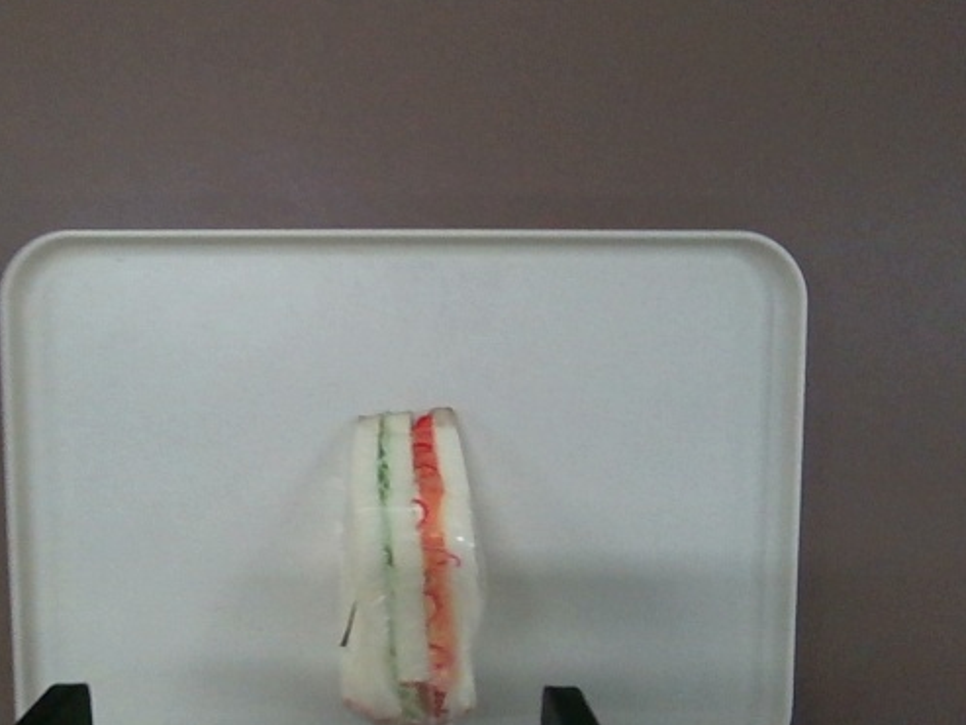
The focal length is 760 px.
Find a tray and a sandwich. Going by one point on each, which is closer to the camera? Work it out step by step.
Tray: at (140, 463), depth: about 36.7 cm
Sandwich: at (414, 571), depth: about 30.7 cm
Compare the depths: 30.7 < 36.7
Answer: sandwich
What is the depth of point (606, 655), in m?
0.377
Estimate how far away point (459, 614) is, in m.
0.295
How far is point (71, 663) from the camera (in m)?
0.373
